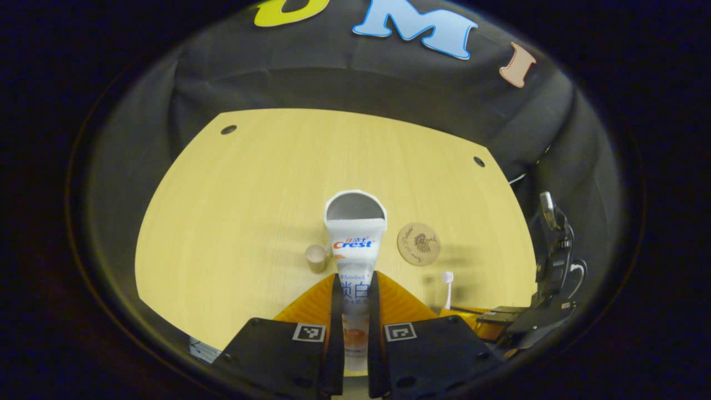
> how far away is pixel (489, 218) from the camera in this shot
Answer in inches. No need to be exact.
14 inches.
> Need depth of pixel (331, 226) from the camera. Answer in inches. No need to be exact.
6 inches.
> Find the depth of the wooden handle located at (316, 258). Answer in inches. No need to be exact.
7 inches.
